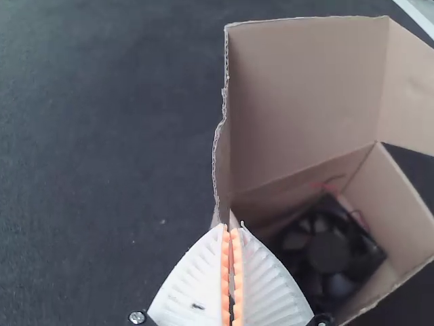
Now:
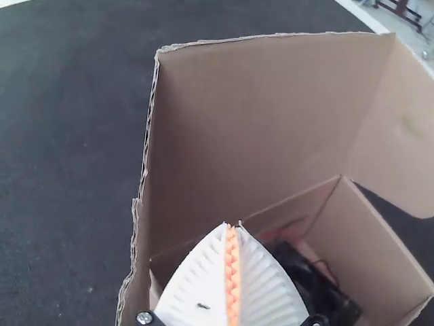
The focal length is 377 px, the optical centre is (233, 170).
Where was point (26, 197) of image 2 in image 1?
[107, 145]
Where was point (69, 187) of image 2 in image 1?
[147, 138]
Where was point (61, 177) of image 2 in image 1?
[140, 130]
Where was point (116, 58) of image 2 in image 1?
[187, 33]
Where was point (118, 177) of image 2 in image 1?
[190, 132]
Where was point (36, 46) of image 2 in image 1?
[109, 18]
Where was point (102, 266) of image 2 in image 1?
[174, 203]
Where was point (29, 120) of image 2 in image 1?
[108, 81]
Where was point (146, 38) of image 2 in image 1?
[213, 18]
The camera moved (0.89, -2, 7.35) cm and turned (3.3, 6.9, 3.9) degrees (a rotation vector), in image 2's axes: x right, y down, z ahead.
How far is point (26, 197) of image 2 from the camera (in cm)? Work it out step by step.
Match in image 1: (107, 145)
Lens distortion: too large to triangulate
Estimated depth ≈ 30.3 cm
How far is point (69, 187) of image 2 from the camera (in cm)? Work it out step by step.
Match in image 1: (147, 138)
Lens distortion: too large to triangulate
Estimated depth ≈ 32.4 cm
